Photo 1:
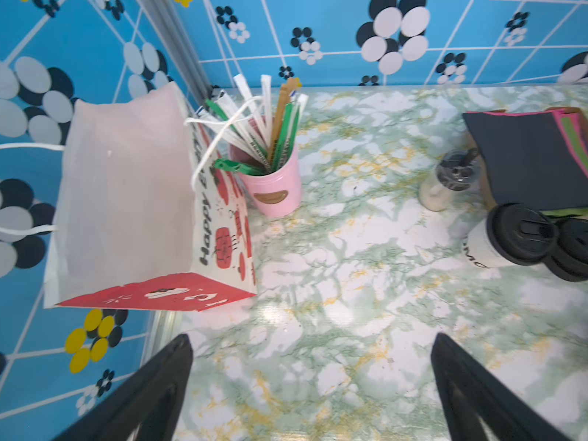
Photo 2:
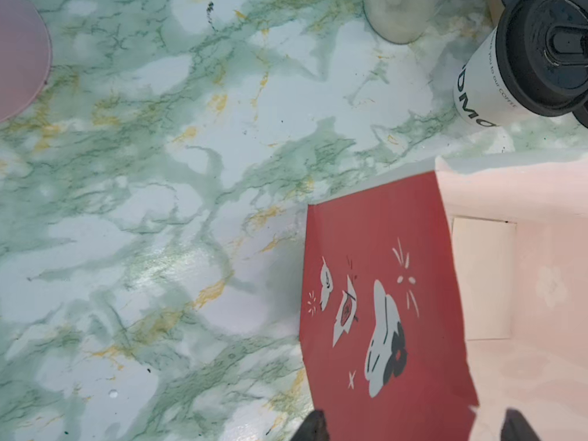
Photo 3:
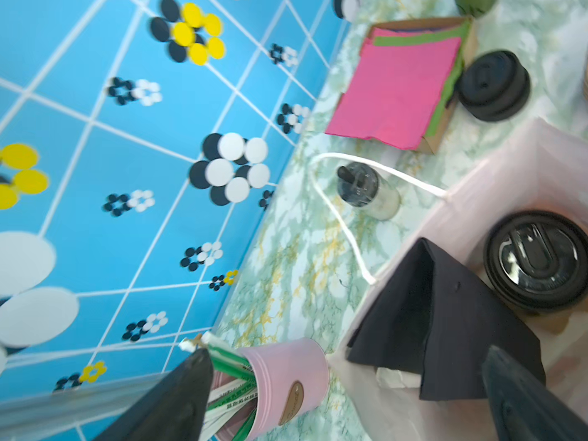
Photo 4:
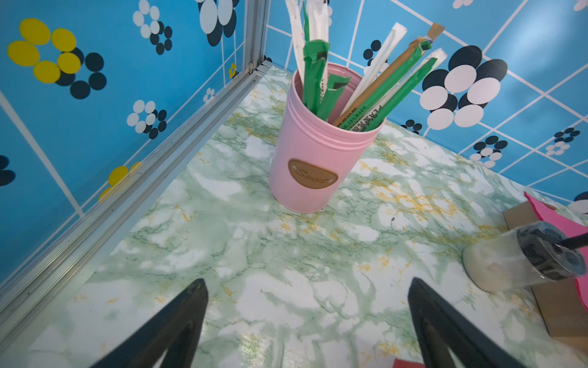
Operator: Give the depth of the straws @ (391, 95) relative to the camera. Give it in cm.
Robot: about 20.5cm
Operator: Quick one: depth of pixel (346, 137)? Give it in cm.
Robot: about 18.4cm
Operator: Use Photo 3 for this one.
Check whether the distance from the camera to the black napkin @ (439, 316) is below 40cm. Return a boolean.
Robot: true
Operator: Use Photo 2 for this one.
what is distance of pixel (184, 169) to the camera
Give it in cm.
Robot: about 34.4cm
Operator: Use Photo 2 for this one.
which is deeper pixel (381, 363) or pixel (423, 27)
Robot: pixel (423, 27)
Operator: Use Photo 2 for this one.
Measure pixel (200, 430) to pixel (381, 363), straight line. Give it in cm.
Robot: about 26.6cm
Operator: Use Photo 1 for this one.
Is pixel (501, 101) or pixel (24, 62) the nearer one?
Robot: pixel (24, 62)
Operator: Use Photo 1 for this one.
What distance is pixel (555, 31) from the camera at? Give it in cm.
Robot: about 46.0cm
